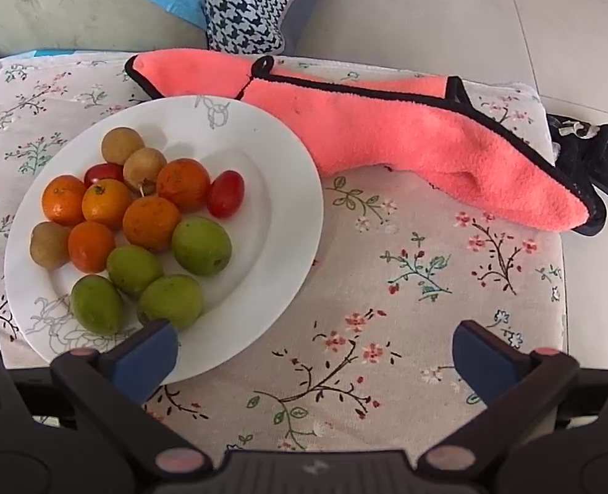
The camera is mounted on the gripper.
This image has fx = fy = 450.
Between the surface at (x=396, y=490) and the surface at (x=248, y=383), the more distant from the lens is the surface at (x=248, y=383).
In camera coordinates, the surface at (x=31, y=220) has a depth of 26.5 centimeters.
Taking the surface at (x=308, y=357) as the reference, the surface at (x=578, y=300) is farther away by 34.6 centimeters.
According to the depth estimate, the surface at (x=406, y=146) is 26.0 centimeters from the camera.
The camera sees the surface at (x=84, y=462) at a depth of 5.4 centimeters.
